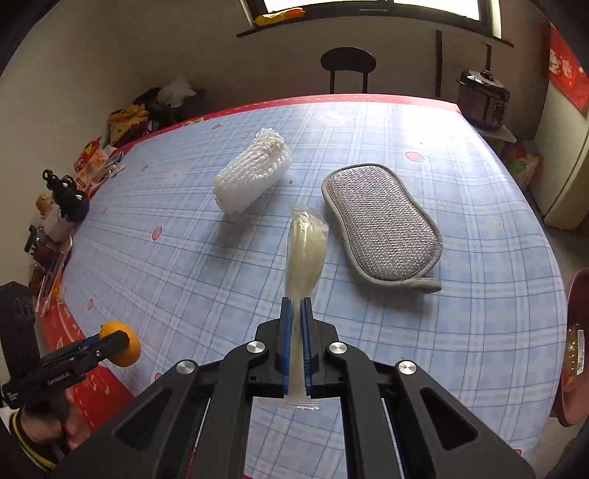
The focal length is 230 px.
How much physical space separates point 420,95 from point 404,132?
43.18 inches

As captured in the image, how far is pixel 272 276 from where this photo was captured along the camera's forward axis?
0.750 feet

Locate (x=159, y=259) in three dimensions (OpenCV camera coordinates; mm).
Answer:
(-193, 20, 287)

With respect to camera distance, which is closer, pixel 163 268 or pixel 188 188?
pixel 163 268

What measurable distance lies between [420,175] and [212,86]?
1370 mm

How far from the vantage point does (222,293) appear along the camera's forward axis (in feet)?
0.76

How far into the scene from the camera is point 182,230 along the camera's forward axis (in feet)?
1.00

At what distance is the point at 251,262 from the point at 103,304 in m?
0.29

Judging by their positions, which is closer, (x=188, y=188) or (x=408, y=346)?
(x=408, y=346)

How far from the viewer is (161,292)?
0.838 feet

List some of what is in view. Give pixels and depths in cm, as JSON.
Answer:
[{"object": "table", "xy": [479, 332], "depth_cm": 13.8}]

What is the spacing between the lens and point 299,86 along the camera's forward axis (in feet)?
3.48

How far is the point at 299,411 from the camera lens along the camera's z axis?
0.499 ft

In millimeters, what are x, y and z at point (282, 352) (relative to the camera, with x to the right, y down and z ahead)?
(-4, 39, 77)

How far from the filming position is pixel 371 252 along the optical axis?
194mm

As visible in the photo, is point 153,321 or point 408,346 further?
point 153,321

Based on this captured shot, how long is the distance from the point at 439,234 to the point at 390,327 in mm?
95

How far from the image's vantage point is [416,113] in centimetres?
32.5
